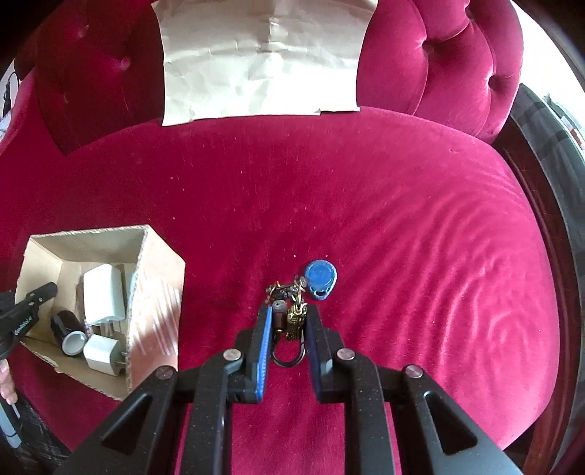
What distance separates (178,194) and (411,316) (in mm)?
262

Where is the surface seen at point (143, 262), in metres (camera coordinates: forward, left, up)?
(0.118, 0.090, -0.006)

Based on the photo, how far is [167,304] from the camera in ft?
0.486

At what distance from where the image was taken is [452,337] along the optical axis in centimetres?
16.5

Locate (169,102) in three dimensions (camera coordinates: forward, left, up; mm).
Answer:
(258, 189, 237)

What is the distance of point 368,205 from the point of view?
213mm

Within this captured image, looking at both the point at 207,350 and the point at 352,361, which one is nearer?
the point at 352,361

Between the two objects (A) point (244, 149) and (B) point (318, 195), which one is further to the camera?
(A) point (244, 149)

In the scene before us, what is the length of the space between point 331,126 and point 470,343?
0.310 meters

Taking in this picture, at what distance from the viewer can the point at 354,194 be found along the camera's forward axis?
0.218m

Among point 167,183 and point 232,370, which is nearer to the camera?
point 232,370

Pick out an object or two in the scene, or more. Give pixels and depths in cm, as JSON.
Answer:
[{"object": "box", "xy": [155, 292], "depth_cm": 13.2}, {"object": "blue oval fob", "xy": [321, 280], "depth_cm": 18.0}, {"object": "red velvet sofa seat", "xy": [402, 219], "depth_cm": 20.8}]

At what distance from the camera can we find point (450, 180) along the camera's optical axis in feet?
0.770

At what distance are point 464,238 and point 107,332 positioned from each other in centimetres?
39.5

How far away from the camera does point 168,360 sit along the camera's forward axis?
13.9 cm

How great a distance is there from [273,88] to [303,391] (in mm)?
372

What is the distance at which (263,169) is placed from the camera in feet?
0.753

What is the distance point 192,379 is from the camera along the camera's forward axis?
0.067 meters
